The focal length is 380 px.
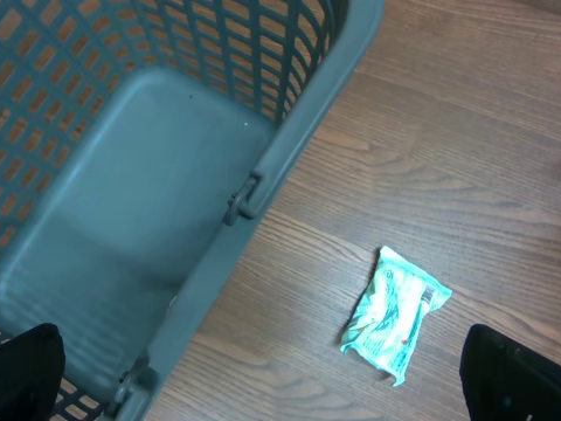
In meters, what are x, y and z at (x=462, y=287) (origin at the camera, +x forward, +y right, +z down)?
(0.441, 0.205, 0.087)

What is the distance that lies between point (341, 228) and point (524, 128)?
0.834 feet

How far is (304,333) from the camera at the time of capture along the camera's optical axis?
1.422 feet

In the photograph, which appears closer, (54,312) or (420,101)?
(54,312)

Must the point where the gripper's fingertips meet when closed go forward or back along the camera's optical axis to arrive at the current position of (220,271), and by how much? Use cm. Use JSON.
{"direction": "forward", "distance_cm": 8.1}

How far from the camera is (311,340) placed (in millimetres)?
432

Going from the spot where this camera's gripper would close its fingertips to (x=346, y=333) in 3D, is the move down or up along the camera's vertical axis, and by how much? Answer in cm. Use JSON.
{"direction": "down", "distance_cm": 10.0}

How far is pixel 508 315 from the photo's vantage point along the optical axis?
1.426ft

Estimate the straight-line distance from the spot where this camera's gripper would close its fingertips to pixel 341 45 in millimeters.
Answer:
158

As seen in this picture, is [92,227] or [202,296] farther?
[92,227]

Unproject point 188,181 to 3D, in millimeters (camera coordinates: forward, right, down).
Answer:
(451, -111, -34)

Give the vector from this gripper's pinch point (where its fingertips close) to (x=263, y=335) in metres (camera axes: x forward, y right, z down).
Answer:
(0.339, -0.013, 0.108)

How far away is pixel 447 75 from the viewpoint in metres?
0.492

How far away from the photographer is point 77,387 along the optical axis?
0.396 metres

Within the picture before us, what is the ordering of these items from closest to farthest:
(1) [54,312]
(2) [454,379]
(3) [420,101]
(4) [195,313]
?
(2) [454,379]
(4) [195,313]
(1) [54,312]
(3) [420,101]

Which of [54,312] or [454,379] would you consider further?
[54,312]

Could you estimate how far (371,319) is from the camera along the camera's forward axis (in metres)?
0.415

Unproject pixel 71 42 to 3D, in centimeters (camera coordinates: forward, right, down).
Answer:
(36.1, -20.7, -16.7)

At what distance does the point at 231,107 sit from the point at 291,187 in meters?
0.123

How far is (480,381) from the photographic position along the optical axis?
0.266 ft

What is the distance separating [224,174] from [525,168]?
357mm

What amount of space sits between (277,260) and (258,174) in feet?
0.928

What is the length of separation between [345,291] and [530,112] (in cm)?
31.6

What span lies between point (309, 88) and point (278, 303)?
11.90 inches

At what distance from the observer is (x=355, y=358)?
0.428 metres

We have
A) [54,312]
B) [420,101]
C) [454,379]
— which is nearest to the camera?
[454,379]

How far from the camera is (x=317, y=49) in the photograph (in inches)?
10.26
